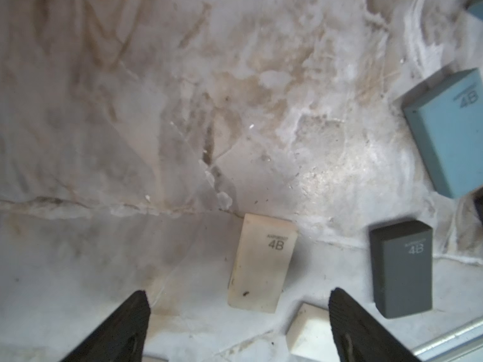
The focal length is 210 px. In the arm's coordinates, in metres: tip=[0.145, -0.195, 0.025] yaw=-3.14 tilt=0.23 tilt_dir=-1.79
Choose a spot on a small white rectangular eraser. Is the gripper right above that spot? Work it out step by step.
Small white rectangular eraser: pixel (263, 261)
Spot straight below the gripper: (238, 284)
Error right in the picture ≈ 0.012 m
Error up in the picture ≈ 0.011 m
Picture right, in the arm's axes = (cos(yaw), sin(yaw)) = (cos(-3.14), sin(-3.14)) = (-1.000, -0.002)
Picture up, in the arm's axes = (-sin(yaw), cos(yaw)) = (0.002, -1.000)
Move = error right × picture right + error up × picture up = 0.012 × (-1.000, -0.002) + 0.011 × (0.002, -1.000) = (-0.012, -0.011) m
New position = tip + move = (0.145, -0.195) + (-0.012, -0.011) = (0.133, -0.206) m
Distance to move = √((-0.012)² + (-0.011)²) = 0.016 m
Lined up (within 0.02 m)? 0.016 < 0.02, so yes
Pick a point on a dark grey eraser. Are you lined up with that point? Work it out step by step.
Dark grey eraser: pixel (401, 271)
Spot straight below the gripper: (238, 284)
Error right in the picture ≈ 0.076 m
Error up in the picture ≈ 0.008 m
Picture right, in the arm's axes = (cos(yaw), sin(yaw)) = (cos(-3.14), sin(-3.14)) = (-1.000, -0.002)
Picture up, in the arm's axes = (-sin(yaw), cos(yaw)) = (0.002, -1.000)
Move = error right × picture right + error up × picture up = 0.076 × (-1.000, -0.002) + 0.008 × (0.002, -1.000) = (-0.076, -0.008) m
New position = tip + move = (0.145, -0.195) + (-0.076, -0.008) = (0.069, -0.203) m
Distance to move = √((-0.076)² + (-0.008)²) = 0.076 m
Lined up (within 0.02 m)? 0.076 ≥ 0.02, so no
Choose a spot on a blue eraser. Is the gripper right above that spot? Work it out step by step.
Blue eraser: pixel (456, 132)
Spot straight below the gripper: (238, 284)
Error right in the picture ≈ 0.087 m
Error up in the picture ≈ 0.068 m
Picture right, in the arm's axes = (cos(yaw), sin(yaw)) = (cos(-3.14), sin(-3.14)) = (-1.000, -0.002)
Picture up, in the arm's axes = (-sin(yaw), cos(yaw)) = (0.002, -1.000)
Move = error right × picture right + error up × picture up = 0.087 × (-1.000, -0.002) + 0.068 × (0.002, -1.000) = (-0.087, -0.068) m
New position = tip + move = (0.145, -0.195) + (-0.087, -0.068) = (0.058, -0.263) m
Distance to move = √((-0.087)² + (-0.068)²) = 0.110 m
Lined up (within 0.02 m)? 0.110 ≥ 0.02, so no
